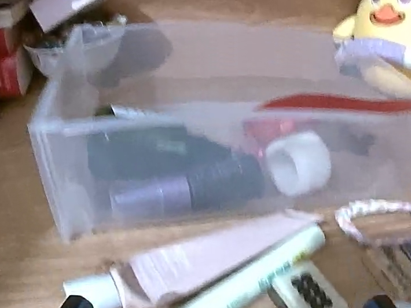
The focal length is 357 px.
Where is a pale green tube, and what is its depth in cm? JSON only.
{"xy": [246, 286], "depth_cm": 16.8}
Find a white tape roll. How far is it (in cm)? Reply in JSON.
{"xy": [298, 164], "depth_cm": 19.9}
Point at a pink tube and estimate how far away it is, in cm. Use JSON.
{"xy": [206, 260], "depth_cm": 17.9}
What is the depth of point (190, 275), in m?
0.17
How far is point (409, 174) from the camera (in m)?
0.23
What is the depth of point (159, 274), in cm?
17.0
